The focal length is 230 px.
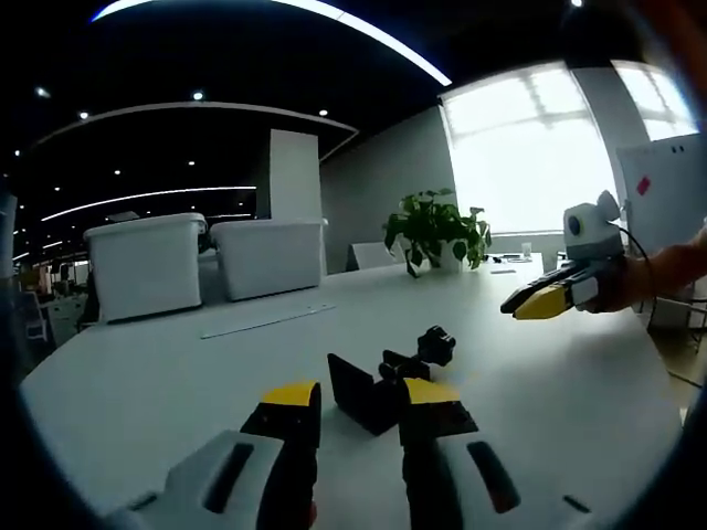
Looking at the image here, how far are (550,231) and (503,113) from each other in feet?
4.316

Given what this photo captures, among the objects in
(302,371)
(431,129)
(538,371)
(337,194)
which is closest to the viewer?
(538,371)

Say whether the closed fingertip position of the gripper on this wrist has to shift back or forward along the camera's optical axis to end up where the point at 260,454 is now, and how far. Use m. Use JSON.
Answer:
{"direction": "back", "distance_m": 0.079}

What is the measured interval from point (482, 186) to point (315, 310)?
7.694ft

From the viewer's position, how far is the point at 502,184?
192.1 centimetres

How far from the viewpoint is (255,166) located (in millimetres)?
3260

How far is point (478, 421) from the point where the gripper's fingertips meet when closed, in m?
0.101

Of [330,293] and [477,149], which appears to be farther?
[477,149]

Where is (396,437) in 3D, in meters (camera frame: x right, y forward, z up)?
(0.024, 0.123, -0.111)

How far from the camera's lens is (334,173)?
422.8cm

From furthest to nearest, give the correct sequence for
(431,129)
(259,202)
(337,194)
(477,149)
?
(337,194) → (259,202) → (431,129) → (477,149)

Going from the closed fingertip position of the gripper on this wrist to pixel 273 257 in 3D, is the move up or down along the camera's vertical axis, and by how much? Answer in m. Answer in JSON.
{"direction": "up", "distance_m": 0.087}

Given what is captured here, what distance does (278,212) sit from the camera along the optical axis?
9.295 feet

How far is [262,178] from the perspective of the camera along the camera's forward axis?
117.91 inches

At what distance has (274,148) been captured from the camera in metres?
2.752

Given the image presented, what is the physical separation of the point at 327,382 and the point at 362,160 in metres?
3.836

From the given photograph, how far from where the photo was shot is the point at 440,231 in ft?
2.567

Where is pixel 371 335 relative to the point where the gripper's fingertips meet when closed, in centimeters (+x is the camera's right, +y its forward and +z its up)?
(1.9, 19.6, -4.2)

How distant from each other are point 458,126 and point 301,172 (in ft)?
7.169

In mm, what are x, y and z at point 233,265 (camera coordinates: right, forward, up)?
(-380, 631, 12)

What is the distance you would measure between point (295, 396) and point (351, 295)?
532 mm

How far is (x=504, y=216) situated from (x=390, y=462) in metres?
2.437

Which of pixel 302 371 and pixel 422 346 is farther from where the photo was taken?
pixel 302 371

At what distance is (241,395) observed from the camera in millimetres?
175

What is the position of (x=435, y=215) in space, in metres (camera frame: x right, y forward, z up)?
(0.275, 0.800, 0.194)

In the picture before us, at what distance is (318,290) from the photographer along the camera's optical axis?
0.744 metres

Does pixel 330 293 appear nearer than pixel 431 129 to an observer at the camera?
Yes
